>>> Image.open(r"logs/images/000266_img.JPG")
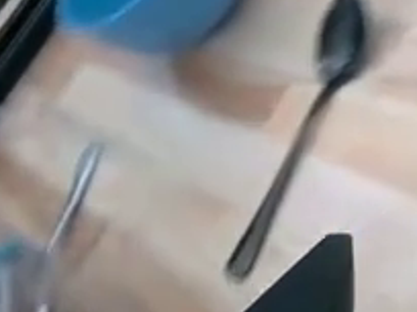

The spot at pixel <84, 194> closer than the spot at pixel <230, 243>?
no
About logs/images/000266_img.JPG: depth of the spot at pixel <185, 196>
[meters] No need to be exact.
0.42 m
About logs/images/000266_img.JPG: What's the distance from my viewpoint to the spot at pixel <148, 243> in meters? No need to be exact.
0.42 m
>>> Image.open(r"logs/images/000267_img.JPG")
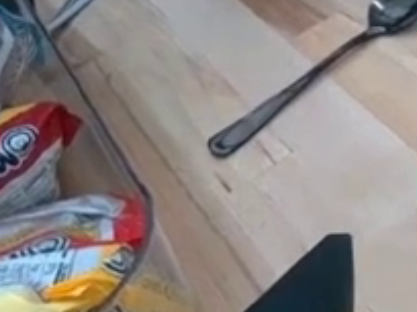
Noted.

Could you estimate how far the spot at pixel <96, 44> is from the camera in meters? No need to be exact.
0.46 m
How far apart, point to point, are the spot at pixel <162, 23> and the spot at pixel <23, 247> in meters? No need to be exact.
0.26 m
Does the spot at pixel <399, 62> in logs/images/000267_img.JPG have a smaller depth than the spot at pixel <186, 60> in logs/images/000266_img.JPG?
yes
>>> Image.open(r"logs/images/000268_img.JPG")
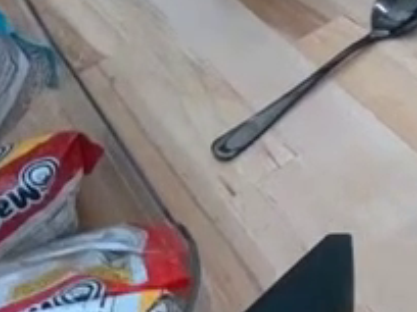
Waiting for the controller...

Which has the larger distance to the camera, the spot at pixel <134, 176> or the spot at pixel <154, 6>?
the spot at pixel <154, 6>
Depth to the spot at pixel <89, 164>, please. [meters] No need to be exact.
0.30 m
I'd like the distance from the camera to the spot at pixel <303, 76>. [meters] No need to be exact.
0.37 m
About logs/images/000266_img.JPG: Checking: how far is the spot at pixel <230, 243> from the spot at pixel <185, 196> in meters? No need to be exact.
0.06 m
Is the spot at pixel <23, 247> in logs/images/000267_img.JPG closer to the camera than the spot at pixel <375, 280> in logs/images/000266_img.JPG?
yes
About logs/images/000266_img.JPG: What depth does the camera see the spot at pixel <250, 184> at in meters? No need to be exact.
0.38 m
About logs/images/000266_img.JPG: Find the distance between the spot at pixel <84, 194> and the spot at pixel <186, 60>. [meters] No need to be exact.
0.12 m
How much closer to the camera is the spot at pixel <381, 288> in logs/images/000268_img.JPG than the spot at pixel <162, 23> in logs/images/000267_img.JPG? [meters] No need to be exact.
0.18 m
